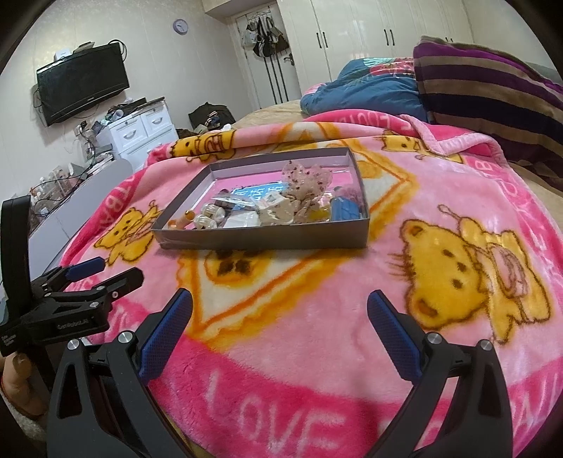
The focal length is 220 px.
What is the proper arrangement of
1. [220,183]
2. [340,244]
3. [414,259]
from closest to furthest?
1. [414,259]
2. [340,244]
3. [220,183]

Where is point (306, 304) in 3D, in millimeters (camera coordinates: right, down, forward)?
(24, 66, 192)

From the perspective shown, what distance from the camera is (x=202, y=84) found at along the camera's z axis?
79.00 inches

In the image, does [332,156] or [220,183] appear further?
[220,183]

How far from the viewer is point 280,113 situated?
109.1cm

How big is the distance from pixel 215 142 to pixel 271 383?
0.560 meters

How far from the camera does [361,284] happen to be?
194 mm

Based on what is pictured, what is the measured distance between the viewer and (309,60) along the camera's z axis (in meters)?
1.939

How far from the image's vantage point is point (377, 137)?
0.435m

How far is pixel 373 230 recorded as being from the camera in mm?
250

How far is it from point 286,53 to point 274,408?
11.355 feet

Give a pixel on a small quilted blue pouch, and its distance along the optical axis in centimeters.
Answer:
(346, 210), 23.4 centimeters

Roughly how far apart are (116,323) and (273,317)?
0.211 metres

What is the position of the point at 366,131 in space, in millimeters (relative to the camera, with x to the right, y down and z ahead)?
(213, -250, 466)

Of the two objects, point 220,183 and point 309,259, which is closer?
point 309,259

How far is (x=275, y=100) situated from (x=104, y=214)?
3.241m

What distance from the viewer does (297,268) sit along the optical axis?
22.7cm

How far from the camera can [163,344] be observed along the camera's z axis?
74mm
